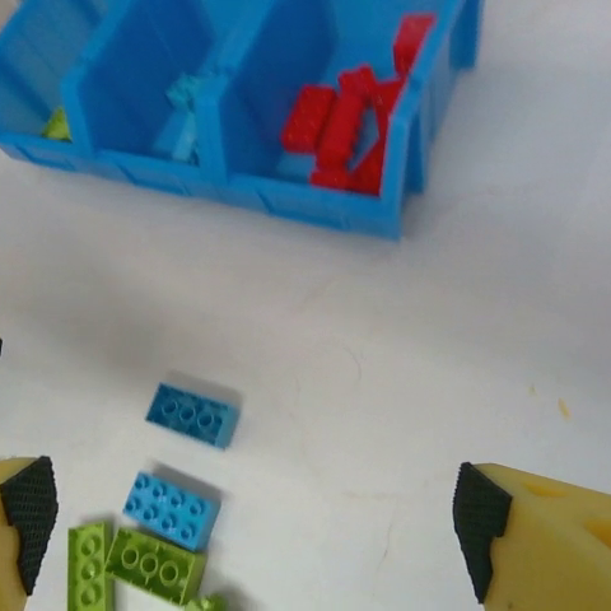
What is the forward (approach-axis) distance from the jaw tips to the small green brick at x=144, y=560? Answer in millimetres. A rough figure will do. Looks like 154 millimeters.
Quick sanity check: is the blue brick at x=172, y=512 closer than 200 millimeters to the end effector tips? no
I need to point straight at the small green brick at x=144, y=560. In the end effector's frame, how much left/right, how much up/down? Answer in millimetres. Move the gripper 73 millimeters to the left and 234 millimeters down.
